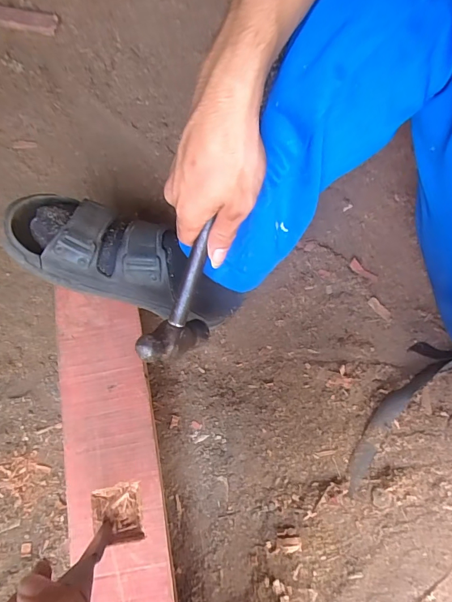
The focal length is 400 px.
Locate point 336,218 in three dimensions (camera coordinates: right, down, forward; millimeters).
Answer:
(157, -114, 595)

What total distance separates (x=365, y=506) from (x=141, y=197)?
0.494 m

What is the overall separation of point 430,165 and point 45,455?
502 millimetres

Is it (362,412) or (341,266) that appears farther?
(341,266)

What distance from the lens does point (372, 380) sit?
1.656 ft

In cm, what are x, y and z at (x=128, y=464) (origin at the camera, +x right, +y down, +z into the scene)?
(-10.1, 17.1, 40.3)

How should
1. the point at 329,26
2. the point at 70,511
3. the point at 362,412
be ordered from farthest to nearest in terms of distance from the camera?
1. the point at 362,412
2. the point at 70,511
3. the point at 329,26

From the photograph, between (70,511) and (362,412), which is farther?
(362,412)

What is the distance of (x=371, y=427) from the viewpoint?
0.480 m

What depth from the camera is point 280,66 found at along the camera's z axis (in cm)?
31.5

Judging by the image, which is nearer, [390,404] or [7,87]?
[390,404]

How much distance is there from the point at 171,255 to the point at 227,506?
284mm

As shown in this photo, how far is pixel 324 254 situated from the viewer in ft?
1.852

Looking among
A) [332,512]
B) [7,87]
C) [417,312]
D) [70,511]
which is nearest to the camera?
[70,511]

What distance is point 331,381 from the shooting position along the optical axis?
1.636ft

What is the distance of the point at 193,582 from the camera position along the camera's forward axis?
412mm

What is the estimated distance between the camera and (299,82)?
30.6 centimetres

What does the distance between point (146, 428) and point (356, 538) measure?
25.9 cm

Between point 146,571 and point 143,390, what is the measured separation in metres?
0.173

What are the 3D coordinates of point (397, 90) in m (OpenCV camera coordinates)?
(0.121, -0.148, 0.304)

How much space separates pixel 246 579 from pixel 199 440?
5.93 inches

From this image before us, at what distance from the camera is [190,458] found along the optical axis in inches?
18.03

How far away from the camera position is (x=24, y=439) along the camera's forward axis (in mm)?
455
